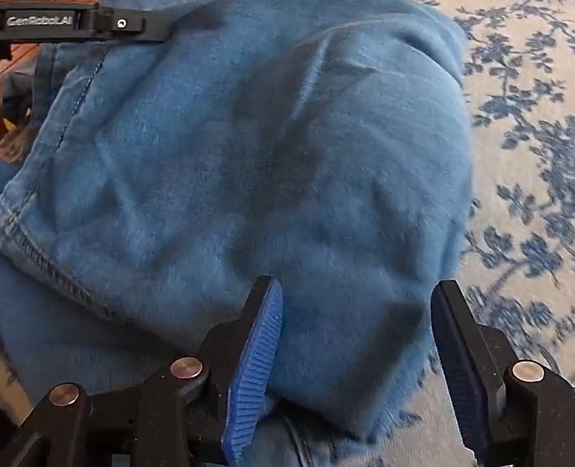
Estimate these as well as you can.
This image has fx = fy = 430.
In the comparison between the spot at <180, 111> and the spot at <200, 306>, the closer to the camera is the spot at <200, 306>.
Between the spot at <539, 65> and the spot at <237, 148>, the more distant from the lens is the spot at <539, 65>.
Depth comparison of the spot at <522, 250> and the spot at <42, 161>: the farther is the spot at <42, 161>.
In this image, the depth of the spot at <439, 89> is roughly 0.164 m.
